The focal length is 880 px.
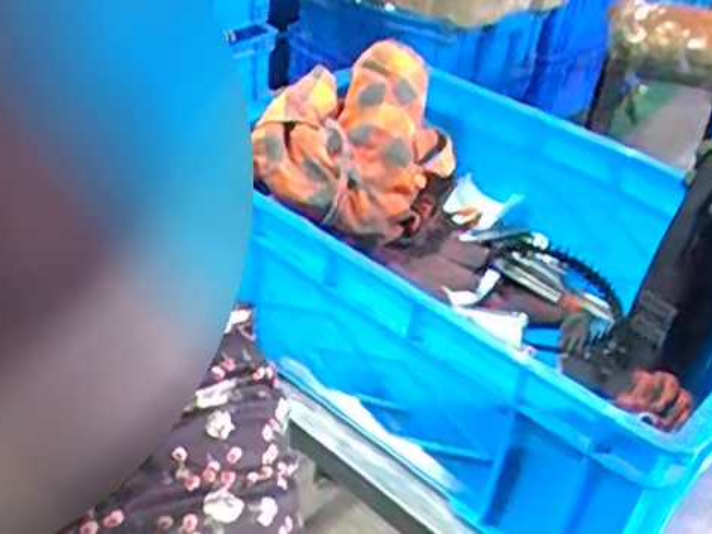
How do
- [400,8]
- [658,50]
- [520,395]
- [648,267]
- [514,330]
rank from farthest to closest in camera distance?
[400,8] > [658,50] > [648,267] > [514,330] > [520,395]

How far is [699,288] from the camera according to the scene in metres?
0.75

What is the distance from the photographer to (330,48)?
6.025 feet

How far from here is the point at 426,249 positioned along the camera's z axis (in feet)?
2.58

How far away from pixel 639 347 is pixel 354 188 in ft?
0.83

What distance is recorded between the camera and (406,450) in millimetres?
667

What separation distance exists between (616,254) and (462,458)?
0.28 metres

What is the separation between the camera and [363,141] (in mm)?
761

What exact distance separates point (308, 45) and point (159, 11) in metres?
0.49

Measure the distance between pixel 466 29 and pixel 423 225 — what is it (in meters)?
1.02

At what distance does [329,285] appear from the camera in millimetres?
635

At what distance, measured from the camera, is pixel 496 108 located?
81.0 centimetres

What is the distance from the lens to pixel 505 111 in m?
0.81

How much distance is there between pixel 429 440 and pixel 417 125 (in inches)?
11.03

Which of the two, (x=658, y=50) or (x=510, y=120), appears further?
(x=658, y=50)

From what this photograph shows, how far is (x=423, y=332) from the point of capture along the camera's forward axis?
0.58 meters

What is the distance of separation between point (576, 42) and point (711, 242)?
3.843 ft

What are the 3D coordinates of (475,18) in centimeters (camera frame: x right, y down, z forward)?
(23.6, -49.0, 175.5)

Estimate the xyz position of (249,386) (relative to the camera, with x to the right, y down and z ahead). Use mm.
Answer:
(-33, 37, 275)

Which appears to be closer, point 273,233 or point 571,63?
point 273,233

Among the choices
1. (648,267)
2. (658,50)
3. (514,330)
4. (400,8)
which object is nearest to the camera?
(514,330)

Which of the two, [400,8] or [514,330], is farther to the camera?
[400,8]

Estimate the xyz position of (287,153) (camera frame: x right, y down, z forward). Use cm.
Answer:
(-5.8, -9.4, 73.3)
